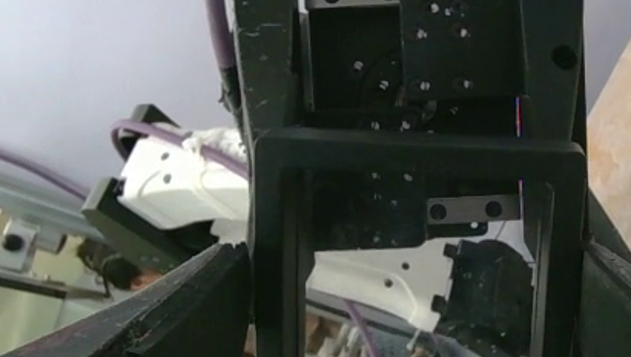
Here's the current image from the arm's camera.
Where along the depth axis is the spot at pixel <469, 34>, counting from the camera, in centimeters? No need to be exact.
19 cm
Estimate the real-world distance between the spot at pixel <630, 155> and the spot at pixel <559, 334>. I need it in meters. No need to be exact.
0.54 m
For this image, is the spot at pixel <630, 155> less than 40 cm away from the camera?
no
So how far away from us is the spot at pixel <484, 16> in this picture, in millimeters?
191 mm
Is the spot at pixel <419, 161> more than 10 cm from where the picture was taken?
yes
